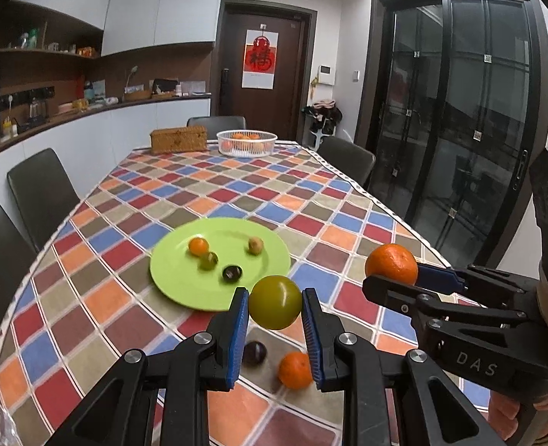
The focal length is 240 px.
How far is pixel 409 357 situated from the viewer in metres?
0.059

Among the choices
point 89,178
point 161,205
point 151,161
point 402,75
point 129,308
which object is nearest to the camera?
point 129,308

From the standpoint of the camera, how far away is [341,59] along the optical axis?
1.897 metres

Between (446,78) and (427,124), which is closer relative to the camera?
(446,78)

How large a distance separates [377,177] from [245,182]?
1604mm

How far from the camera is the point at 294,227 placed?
476 mm

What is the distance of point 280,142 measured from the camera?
4.017ft

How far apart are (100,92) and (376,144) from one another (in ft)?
8.525

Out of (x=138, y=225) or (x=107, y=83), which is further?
(x=107, y=83)

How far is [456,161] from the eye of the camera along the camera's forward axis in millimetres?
1053

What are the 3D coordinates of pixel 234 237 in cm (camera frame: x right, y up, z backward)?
(-7.0, -2.6, -41.5)

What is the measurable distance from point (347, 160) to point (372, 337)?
71.1cm

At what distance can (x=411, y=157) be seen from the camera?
4.792 ft

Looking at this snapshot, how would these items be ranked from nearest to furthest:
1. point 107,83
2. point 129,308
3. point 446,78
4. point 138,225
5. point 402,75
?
point 129,308, point 138,225, point 446,78, point 402,75, point 107,83

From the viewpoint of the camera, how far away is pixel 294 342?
0.826 feet

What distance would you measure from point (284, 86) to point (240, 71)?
490 millimetres

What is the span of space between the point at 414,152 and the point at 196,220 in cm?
159.8

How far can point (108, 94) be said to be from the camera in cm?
155.6

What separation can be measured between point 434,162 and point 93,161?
2.293 meters

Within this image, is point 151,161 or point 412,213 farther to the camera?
point 412,213

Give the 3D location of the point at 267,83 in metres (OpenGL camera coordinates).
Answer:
(-0.066, 1.448, -2.143)

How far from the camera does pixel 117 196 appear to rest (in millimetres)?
544

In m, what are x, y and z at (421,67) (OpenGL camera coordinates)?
(1.035, 1.118, -1.156)
